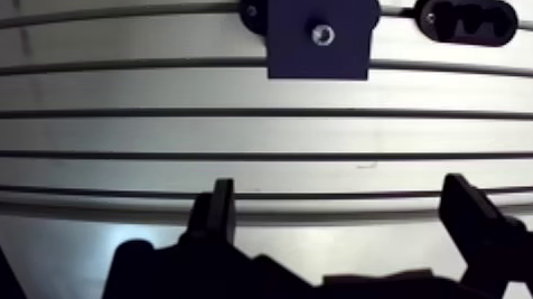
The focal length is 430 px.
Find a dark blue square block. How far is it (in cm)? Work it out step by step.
Position in the image: (323, 7)
Endpoints: (268, 22), (375, 24)
Size in pixels = √((375 - 268)² + (24 - 22)²) = 107 px
Physical size ≈ 7.6 cm
Distance from the camera = focal length · physical size / size in pixels = 430 · 7.6 / 107 = 30.5 cm
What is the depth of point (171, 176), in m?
0.440
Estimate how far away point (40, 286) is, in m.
0.524
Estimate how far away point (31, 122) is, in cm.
40.8
